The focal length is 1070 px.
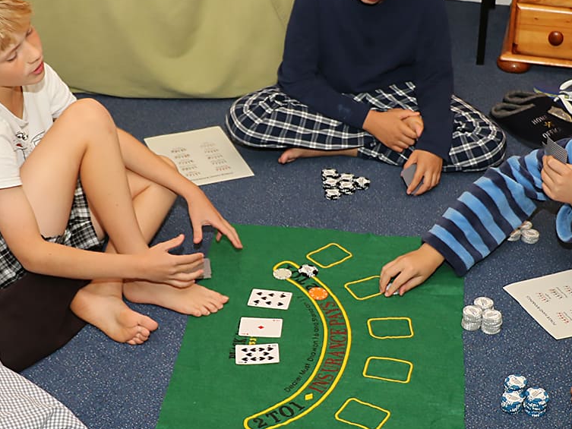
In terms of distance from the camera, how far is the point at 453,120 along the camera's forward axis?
3.23 metres

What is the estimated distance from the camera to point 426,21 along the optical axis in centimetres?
317

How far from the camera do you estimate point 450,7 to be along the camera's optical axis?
14.2 feet

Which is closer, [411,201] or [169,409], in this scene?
[169,409]

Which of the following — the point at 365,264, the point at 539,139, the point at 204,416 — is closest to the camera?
the point at 204,416

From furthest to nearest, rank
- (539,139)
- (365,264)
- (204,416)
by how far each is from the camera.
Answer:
(539,139) → (365,264) → (204,416)

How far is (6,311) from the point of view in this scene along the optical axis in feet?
8.22

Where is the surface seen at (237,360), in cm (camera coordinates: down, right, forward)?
(34, -11, 249)

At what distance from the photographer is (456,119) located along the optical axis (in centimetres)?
329

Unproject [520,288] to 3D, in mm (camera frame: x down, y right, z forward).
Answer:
(190, 607, 2731)

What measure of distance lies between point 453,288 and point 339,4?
93cm

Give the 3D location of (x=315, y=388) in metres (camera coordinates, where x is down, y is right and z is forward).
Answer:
(0.40, 0.07, 2.41)

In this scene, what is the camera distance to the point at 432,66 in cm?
320

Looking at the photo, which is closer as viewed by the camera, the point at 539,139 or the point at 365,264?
the point at 365,264

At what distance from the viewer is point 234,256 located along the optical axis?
2.87 metres

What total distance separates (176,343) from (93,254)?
293 mm

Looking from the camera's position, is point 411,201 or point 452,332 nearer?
point 452,332

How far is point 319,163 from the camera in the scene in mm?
3311

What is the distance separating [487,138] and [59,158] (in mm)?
1360

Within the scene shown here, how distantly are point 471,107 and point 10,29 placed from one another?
159 cm

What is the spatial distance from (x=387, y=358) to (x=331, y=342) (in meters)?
0.14

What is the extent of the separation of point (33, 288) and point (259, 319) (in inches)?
21.4

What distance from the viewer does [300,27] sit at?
3.20 meters
